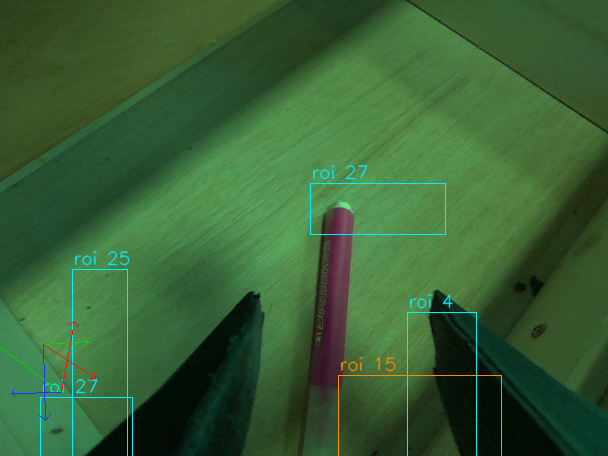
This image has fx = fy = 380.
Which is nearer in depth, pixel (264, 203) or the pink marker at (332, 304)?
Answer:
pink marker at (332, 304)
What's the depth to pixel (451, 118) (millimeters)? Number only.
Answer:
258
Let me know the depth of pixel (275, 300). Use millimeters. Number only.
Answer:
207
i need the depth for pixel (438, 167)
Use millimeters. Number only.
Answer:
243
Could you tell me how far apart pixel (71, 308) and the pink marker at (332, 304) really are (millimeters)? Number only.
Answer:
137
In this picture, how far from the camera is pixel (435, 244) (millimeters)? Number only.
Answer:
221
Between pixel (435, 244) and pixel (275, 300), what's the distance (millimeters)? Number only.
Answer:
98
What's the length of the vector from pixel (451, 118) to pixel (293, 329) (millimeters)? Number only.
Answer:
177
